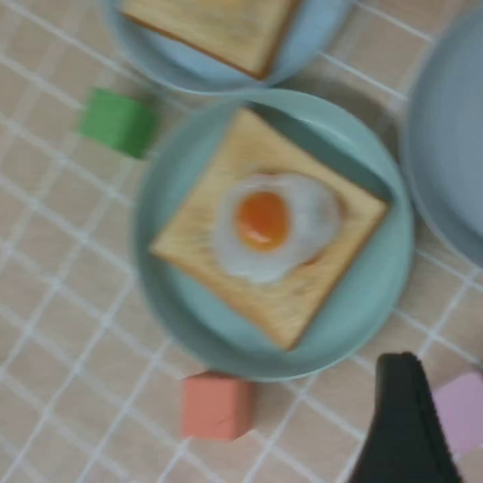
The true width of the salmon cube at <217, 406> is 48 millimeters.
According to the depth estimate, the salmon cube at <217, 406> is 377 millimeters from the camera.
